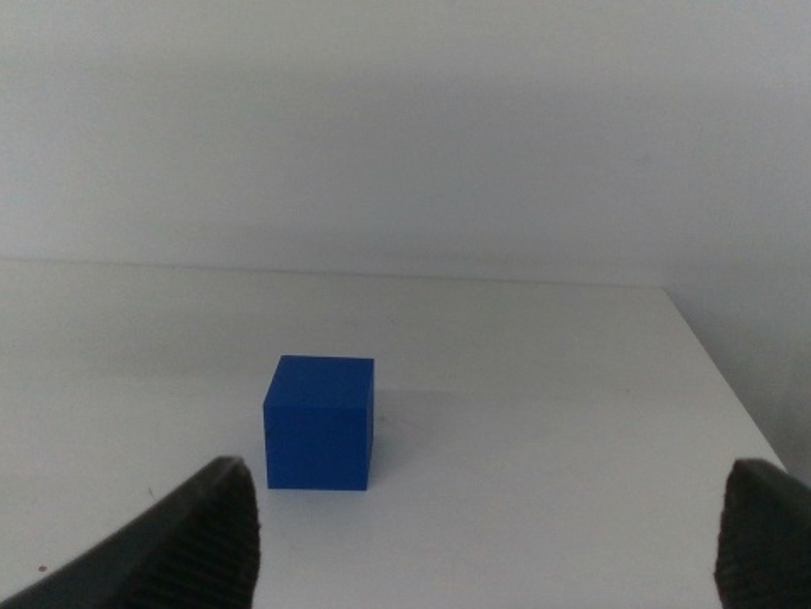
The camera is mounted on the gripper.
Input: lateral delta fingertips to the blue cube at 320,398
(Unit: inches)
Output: Estimate: 3 in left.
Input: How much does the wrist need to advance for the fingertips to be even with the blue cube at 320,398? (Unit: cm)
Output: 24 cm more.
